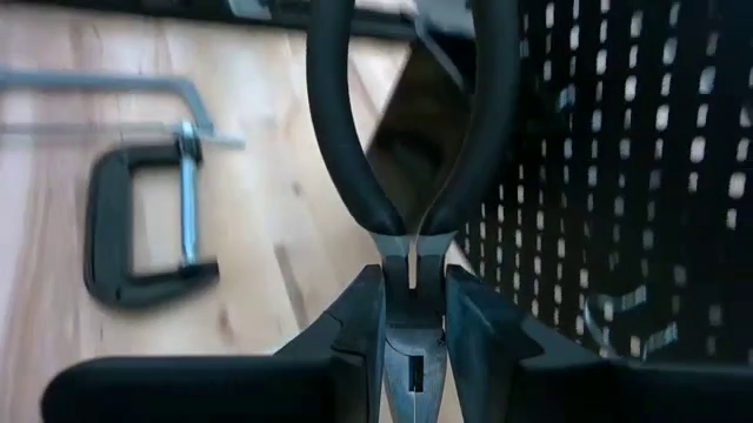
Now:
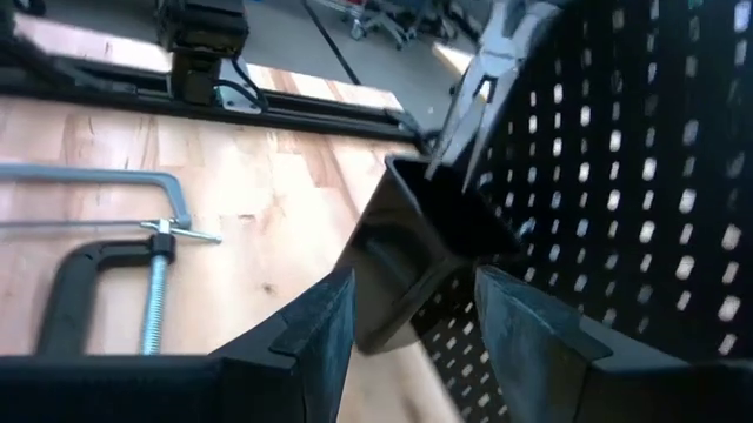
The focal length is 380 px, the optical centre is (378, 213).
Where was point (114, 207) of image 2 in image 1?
[135, 113]
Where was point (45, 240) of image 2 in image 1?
[74, 143]
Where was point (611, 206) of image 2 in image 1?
[665, 61]
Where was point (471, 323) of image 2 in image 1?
[503, 207]
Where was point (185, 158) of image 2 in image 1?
[198, 63]
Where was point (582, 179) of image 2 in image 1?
[634, 32]
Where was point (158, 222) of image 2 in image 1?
[181, 127]
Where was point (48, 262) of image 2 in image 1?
[82, 163]
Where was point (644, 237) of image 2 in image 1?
[702, 88]
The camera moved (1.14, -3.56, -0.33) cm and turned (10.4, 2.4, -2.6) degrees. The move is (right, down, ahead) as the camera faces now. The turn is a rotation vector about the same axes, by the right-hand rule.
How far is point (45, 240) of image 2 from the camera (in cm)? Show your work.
Match in image 1: (74, 143)
Lens distortion: small
With the camera's turn undone = (74, 143) rotated by (-10.4, -2.4, 2.6) degrees = (56, 197)
Shift in y = 197 - 240 = -43 px
Pixels from centre = 197 - 213 = -16 px
Depth = (focal length × move down - pixels from centre × move ahead) / shift = (380 × (-3.56) - (-16) × (-0.33)) / (-43) = (-1352.8 - 5.28) / (-43) = -1358.08 / (-43) = 31.6 cm
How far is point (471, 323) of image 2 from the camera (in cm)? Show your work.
Match in image 1: (503, 207)
Lens distortion: small
With the camera's turn undone = (503, 207) rotated by (-10.4, -2.4, 2.6) degrees = (486, 282)
Shift in y = 282 - 323 = -41 px
Pixels from centre = 282 - 213 = 69 px
Depth = (focal length × move down - pixels from centre × move ahead) / shift = (380 × (-3.56) - 69 × (-0.33)) / (-41) = (-1352.8 - (-22.77)) / (-41) = -1330.03 / (-41) = 32.4 cm
